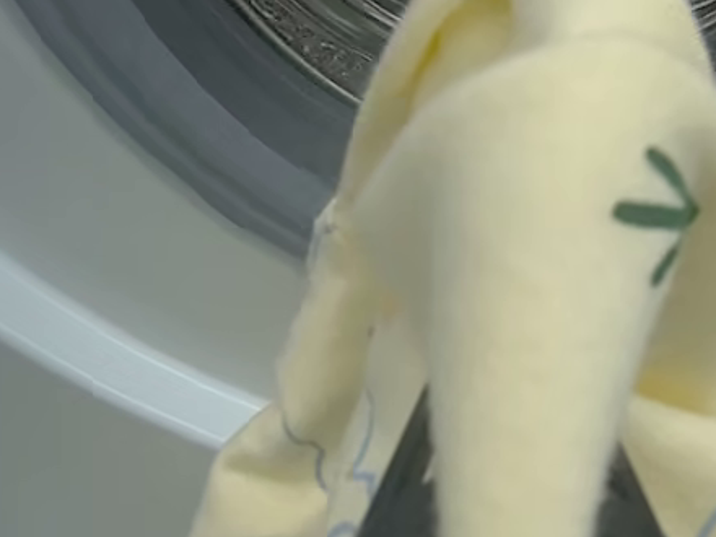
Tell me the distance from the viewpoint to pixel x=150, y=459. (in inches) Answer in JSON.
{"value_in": 10.7}
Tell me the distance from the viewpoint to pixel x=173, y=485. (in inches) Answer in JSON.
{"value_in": 11.0}
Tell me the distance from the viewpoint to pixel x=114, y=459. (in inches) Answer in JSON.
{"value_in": 10.7}
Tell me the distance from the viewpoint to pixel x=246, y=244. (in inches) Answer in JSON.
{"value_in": 9.2}
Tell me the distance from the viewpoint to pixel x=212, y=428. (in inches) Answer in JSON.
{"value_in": 10.4}
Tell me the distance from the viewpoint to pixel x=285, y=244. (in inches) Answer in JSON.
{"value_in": 9.3}
